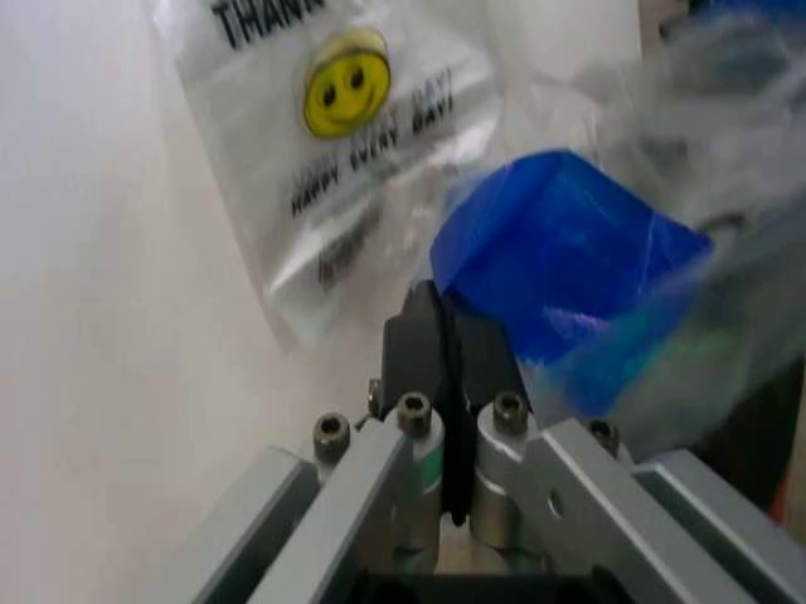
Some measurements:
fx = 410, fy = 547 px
I'd like to know the width of the yellow smiley seen at <348, 82>. Answer in a sentence.
=> To grasp the yellow smiley seen at <348, 82>, the gripper must open about 9.3 centimeters.
depth from camera for the yellow smiley seen at <348, 82>
Answer in a sentence.
=> The photo places the yellow smiley seen at <348, 82> at a depth of 45.9 centimeters.
